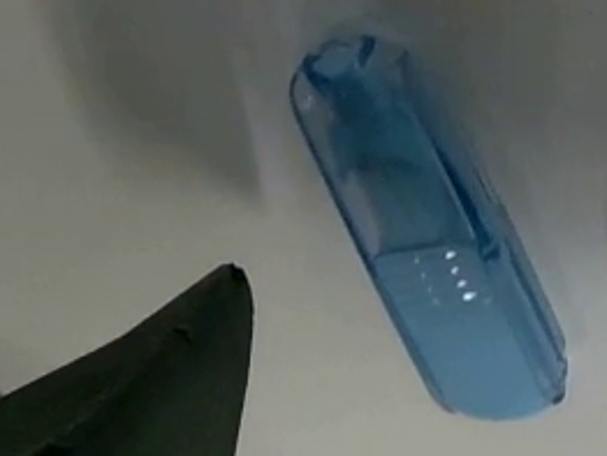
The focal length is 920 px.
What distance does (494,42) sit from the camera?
0.131 meters

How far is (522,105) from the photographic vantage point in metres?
0.138

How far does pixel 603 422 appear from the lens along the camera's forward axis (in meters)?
0.189

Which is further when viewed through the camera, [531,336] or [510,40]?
[531,336]

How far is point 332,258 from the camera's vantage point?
6.81 inches

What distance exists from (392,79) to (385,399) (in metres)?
0.089

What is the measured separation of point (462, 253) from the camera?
0.150m

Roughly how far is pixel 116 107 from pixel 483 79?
0.063 meters

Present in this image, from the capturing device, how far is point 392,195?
0.144 metres

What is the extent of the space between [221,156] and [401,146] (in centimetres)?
3.7

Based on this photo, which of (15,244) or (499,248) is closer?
(499,248)

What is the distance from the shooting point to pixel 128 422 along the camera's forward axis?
0.315ft

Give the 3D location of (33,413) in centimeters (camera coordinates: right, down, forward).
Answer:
(-2.5, 1.8, 9.4)

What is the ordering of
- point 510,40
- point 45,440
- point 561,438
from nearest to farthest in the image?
1. point 45,440
2. point 510,40
3. point 561,438

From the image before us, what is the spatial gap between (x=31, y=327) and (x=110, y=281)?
0.029 meters

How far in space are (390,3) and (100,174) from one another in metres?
0.068

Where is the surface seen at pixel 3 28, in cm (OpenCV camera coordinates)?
(-4.8, -3.2, 15.4)

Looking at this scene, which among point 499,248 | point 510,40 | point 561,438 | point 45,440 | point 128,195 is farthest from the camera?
point 561,438

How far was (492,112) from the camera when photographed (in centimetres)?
14.0

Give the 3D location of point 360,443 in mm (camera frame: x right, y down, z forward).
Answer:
(14, 49, 215)

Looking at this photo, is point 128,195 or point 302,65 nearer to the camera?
point 302,65

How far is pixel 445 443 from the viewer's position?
0.681 feet
